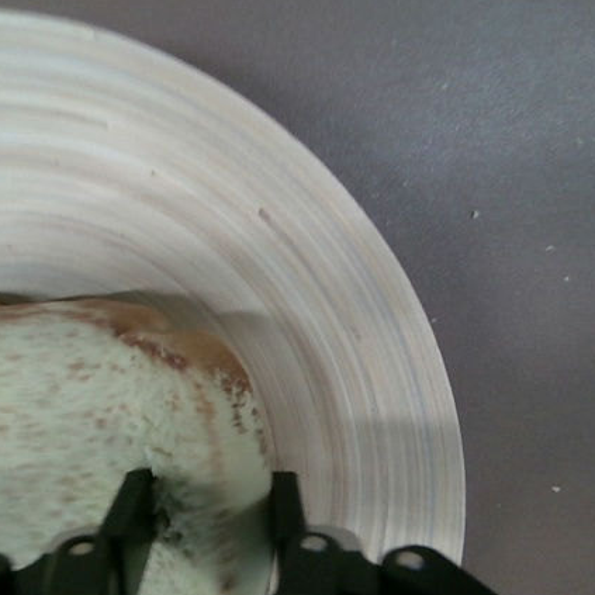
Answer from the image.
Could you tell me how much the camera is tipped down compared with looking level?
81°

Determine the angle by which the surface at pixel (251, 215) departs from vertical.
78°

